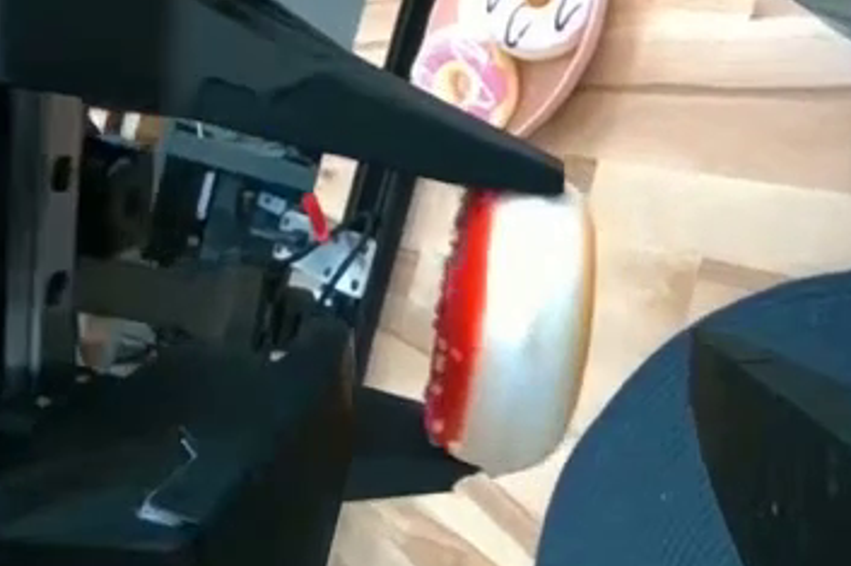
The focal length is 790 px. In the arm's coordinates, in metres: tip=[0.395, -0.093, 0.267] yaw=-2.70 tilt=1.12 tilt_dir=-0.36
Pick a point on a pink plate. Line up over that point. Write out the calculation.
Pink plate: pixel (594, 22)
Spot straight below the gripper: (538, 370)
Error right in the image ≈ -0.215 m (as if seen from straight overhead; perspective puts the point's pixel right of the landing spot)
Error up in the image ≈ 0.277 m
Image right, in the arm's axes = (cos(yaw), sin(yaw)) = (cos(-2.70), sin(-2.70)) = (-0.904, -0.427)
Image up, in the arm's axes = (-sin(yaw), cos(yaw)) = (0.427, -0.904)
Move = error right × image right + error up × image up = -0.215 × (-0.904, -0.427) + 0.277 × (0.427, -0.904) = (0.313, -0.159) m
Goal = tip + move = (0.395, -0.093) + (0.313, -0.159) = (0.708, -0.252) m
Distance to move = √(0.313² + (-0.159)²) = 0.351 m
Already lined up (within 0.02 m)? 0.351 ≥ 0.02, so no
